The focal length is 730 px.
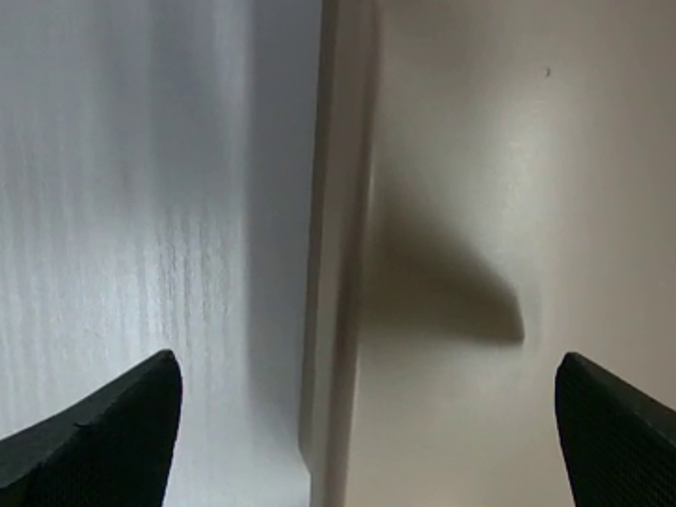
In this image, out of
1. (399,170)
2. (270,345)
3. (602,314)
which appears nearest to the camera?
(399,170)

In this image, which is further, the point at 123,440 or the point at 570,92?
the point at 570,92

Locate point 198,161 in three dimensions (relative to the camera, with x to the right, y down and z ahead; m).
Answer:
(-0.035, -0.023, 0.188)

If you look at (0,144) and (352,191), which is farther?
(0,144)

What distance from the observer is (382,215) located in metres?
0.137

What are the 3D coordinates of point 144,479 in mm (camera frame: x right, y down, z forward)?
(-32, 38, 123)

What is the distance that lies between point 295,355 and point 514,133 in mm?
105

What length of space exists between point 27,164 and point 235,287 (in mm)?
60

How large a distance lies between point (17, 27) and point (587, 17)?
12.0 cm

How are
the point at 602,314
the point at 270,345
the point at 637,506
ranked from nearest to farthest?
the point at 637,506, the point at 602,314, the point at 270,345

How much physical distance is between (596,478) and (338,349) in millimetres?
56

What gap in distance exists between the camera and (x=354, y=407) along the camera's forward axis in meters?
0.151

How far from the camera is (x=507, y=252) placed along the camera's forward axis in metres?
0.147

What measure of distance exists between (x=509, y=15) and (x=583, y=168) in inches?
1.38

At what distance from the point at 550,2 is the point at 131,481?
109mm

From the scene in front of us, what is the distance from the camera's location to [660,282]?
0.531ft

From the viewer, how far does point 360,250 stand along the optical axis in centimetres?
13.9

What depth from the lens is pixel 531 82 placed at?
0.135m

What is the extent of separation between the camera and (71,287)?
189 mm

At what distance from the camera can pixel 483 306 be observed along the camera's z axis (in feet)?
0.492

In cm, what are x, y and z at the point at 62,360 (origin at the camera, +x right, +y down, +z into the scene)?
(-7.2, 2.8, 19.6)

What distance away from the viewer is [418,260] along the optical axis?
0.142m
